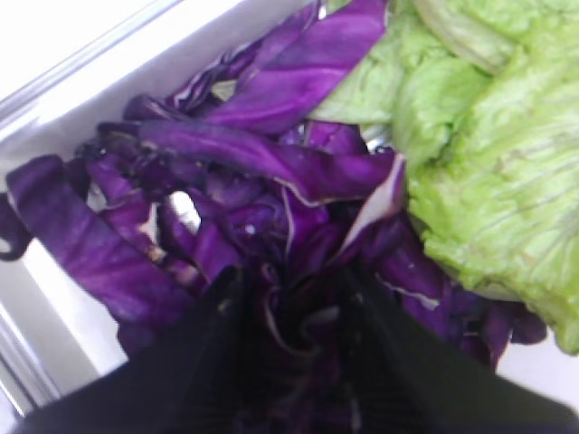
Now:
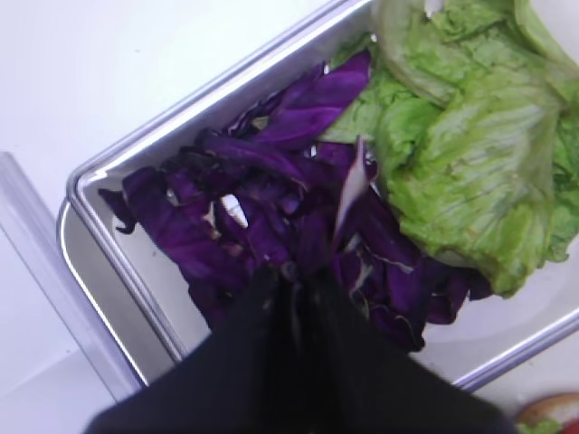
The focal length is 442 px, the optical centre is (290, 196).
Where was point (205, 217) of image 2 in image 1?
[143, 228]
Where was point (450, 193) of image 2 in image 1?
[497, 199]
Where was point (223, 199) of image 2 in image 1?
[172, 198]
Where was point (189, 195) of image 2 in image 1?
[120, 194]
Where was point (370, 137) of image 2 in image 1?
[384, 116]
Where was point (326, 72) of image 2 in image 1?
[321, 16]
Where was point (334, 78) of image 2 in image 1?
[334, 24]
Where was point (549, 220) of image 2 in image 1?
out of view
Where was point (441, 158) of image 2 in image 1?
[490, 150]
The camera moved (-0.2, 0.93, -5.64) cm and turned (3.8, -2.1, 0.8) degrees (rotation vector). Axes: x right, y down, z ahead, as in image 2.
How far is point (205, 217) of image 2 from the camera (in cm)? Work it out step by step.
Match in image 1: (143, 228)
Lens distortion: small
With the camera's turn undone = (143, 228) rotated by (-3.8, 2.1, -0.8) degrees = (160, 259)
Disparity in x = 160 - 205 = -45 px
Pixels from centre = 160 - 290 = -130 px
Depth = (focal length * move right - pixels from centre * move ahead) / disparity = (442 * (-0.2) - (-130) * (-5.64)) / (-45) = (-88.4 - 733.2) / (-45) = -821.6 / (-45) = 18.3 cm
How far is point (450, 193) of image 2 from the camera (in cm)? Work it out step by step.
Match in image 1: (497, 199)
Lens distortion: small
With the camera's turn undone = (497, 199) rotated by (-3.8, 2.1, -0.8) degrees = (518, 226)
Disparity in x = 518 - 450 = 68 px
Pixels from centre = 518 - 290 = 228 px
Depth = (focal length * move right - pixels from centre * move ahead) / disparity = (442 * (-0.2) - 228 * (-5.64)) / 68 = (-88.4 - (-1285.92)) / 68 = 1197.52 / 68 = 17.6 cm
